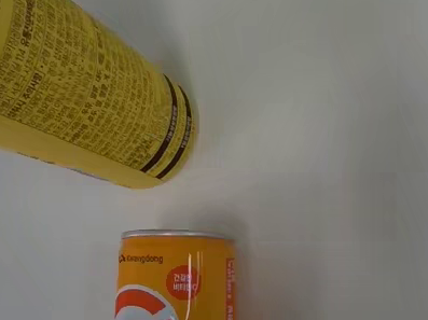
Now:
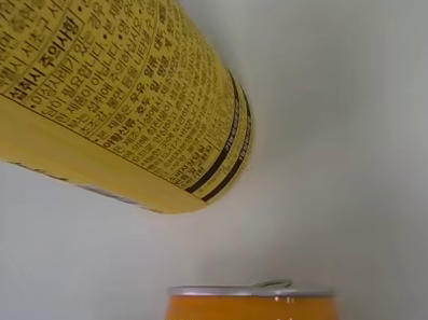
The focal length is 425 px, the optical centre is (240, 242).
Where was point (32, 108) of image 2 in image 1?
[20, 121]
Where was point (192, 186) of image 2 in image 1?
[144, 167]
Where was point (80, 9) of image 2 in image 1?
[42, 66]
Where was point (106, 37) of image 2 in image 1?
[60, 79]
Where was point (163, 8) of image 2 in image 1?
[102, 54]
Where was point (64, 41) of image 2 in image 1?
[34, 85]
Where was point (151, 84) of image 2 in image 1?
[96, 102]
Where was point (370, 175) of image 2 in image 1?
[274, 157]
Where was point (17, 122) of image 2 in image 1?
[13, 129]
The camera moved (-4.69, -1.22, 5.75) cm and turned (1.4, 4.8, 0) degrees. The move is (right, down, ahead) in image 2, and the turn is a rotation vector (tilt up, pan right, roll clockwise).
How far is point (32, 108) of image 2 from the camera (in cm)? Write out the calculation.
Match in image 1: (20, 121)
Lens distortion: small
With the camera's turn undone = (20, 121) rotated by (-1.4, -4.8, 0) degrees = (-26, 127)
Shift in x = -26 - 32 = -58 px
Pixels from centre = -26 - 240 = -266 px
Depth = (focal length * move right - pixels from centre * move ahead) / shift = (425 * (-4.69) - (-266) * 5.75) / (-58) = (-1993.25 - (-1529.5)) / (-58) = -463.75 / (-58) = 8.0 cm
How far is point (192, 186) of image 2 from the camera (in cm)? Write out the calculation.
Match in image 1: (144, 167)
Lens distortion: small
With the camera's turn undone = (144, 167) rotated by (-1.4, -4.8, 0) degrees = (106, 176)
Shift in x = 106 - 192 = -86 px
Pixels from centre = 106 - 240 = -134 px
Depth = (focal length * move right - pixels from centre * move ahead) / shift = (425 * (-4.69) - (-134) * 5.75) / (-86) = (-1993.25 - (-770.5)) / (-86) = -1222.75 / (-86) = 14.2 cm
